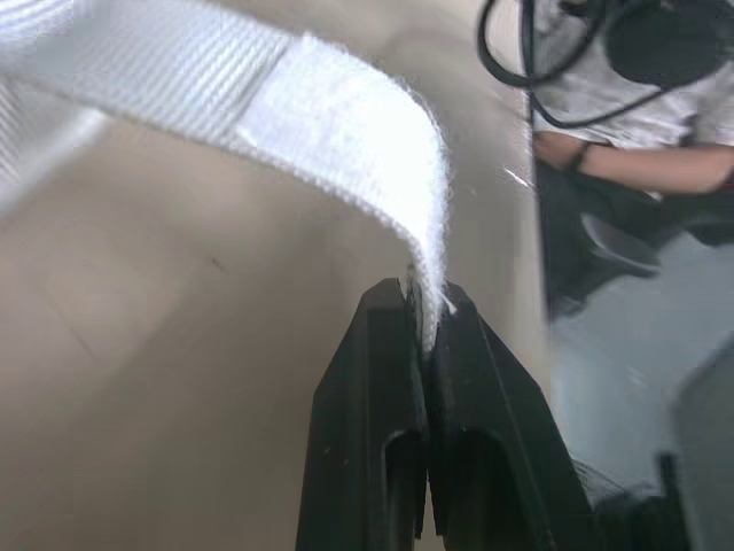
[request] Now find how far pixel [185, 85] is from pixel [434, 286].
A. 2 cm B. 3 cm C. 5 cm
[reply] C
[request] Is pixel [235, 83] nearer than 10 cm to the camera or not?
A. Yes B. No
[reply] A
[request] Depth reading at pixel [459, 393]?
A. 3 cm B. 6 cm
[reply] B
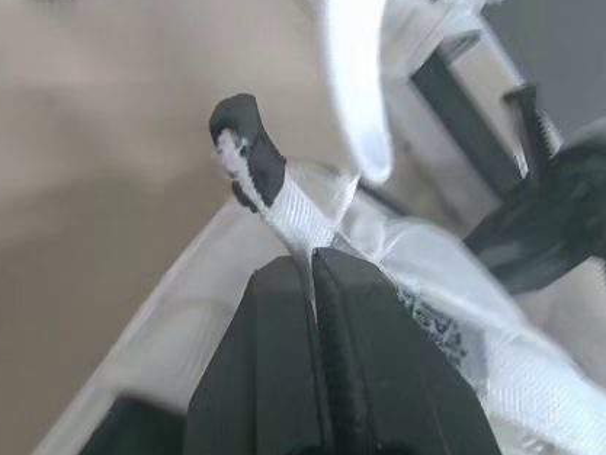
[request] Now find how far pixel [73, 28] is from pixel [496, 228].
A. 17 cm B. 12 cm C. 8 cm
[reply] A
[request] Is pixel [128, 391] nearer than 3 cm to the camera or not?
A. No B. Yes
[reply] A
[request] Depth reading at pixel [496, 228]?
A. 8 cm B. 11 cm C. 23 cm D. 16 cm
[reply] C
